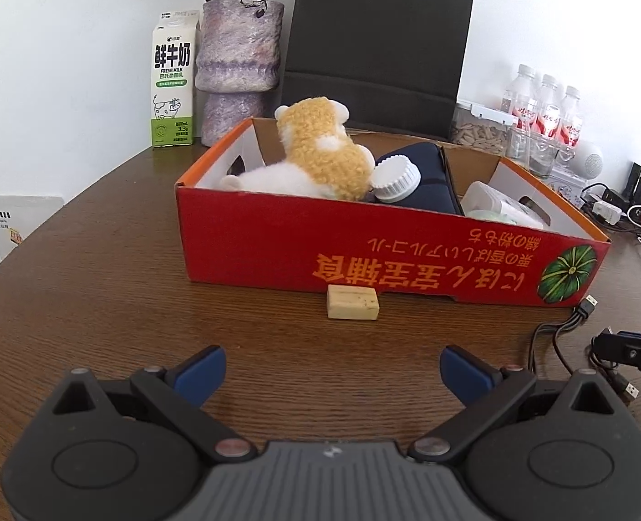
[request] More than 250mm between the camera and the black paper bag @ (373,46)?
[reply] Yes
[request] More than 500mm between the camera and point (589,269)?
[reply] No
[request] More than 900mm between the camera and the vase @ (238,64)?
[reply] No
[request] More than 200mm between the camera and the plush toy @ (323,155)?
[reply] Yes
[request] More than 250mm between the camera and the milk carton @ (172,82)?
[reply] Yes
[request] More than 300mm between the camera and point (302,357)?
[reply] No
